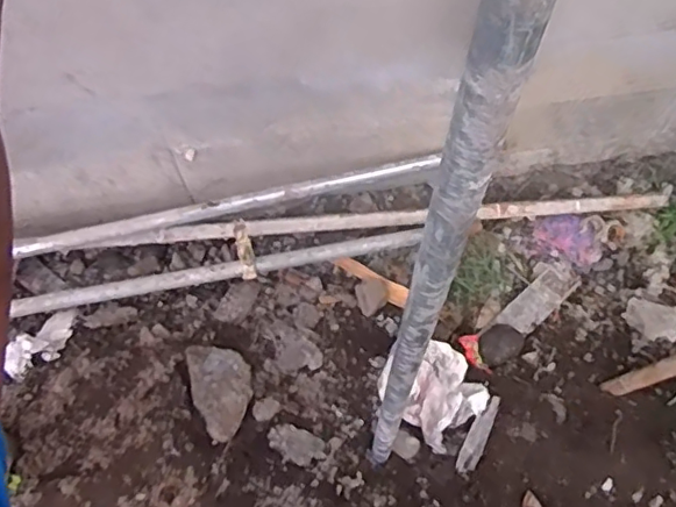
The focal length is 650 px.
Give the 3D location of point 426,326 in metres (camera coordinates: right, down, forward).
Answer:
(0.122, 0.100, 0.903)

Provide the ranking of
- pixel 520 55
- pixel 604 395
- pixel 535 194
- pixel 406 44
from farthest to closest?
pixel 535 194 → pixel 604 395 → pixel 406 44 → pixel 520 55

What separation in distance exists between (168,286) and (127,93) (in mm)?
548

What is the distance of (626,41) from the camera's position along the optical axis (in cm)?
174.5

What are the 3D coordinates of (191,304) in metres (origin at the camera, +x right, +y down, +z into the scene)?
(-0.430, 0.148, 1.918)

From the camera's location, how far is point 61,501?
1395 millimetres

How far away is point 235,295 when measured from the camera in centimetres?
197.0

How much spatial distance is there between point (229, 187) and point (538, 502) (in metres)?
1.234

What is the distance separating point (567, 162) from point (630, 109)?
262 mm

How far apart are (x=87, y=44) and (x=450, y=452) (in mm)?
1288

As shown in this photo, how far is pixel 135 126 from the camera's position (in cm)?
170.2

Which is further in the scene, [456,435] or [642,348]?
[642,348]

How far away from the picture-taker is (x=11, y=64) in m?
1.268

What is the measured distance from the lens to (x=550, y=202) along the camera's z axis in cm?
217.2

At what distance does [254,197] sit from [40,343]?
27.42 inches

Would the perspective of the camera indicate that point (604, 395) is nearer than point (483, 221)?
Yes

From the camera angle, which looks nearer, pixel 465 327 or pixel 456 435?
pixel 456 435

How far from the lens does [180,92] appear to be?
1612 mm

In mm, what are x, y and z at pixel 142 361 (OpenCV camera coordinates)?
(-507, 279, 1696)

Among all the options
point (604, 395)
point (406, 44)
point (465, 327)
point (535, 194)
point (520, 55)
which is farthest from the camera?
point (535, 194)

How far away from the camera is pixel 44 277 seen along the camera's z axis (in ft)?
6.367

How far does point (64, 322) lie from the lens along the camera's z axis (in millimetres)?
1791

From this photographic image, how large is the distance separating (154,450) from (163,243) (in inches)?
26.38
